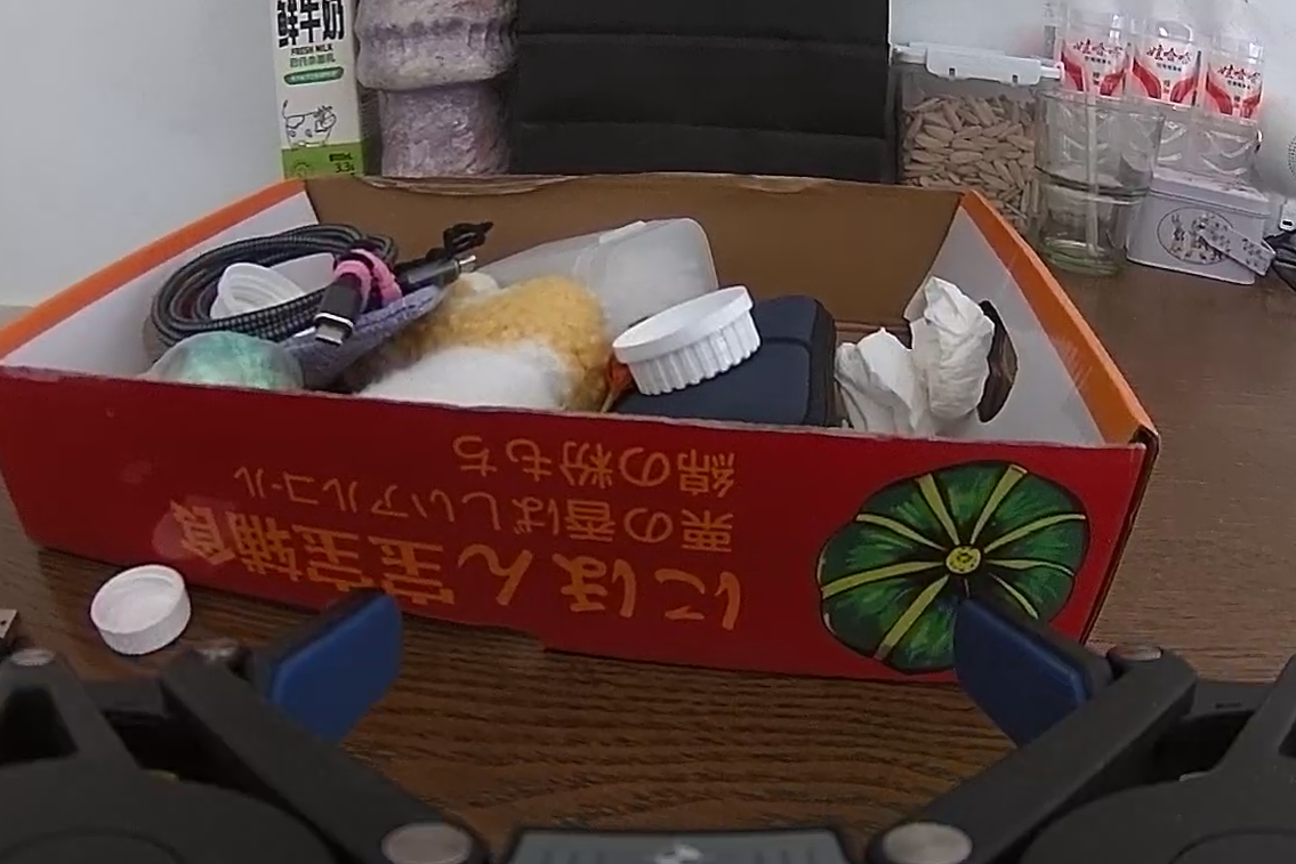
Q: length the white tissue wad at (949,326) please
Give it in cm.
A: 4.5 centimetres
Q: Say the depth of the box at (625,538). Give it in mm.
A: 181 millimetres
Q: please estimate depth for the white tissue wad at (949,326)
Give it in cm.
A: 25.1 centimetres
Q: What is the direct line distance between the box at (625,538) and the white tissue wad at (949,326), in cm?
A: 12.8 centimetres
